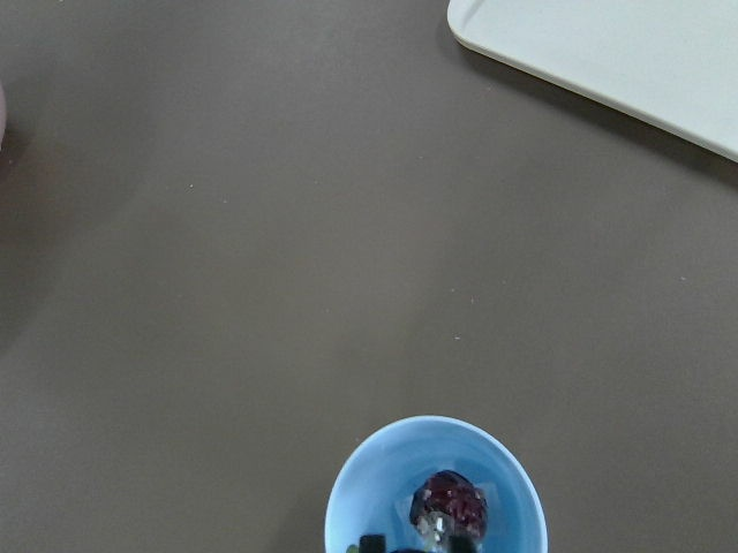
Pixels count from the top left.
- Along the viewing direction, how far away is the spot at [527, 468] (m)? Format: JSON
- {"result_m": 0.257}
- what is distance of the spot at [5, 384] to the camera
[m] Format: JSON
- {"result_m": 0.355}
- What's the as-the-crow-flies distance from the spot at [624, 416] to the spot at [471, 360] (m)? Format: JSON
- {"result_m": 0.077}
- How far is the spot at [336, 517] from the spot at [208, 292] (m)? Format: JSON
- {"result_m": 0.189}
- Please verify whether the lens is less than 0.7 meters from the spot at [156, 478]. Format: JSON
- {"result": true}
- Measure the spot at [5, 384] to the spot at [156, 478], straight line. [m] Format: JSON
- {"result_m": 0.140}
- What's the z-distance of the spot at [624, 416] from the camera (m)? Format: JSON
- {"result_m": 0.255}
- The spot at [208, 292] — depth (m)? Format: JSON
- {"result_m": 0.341}
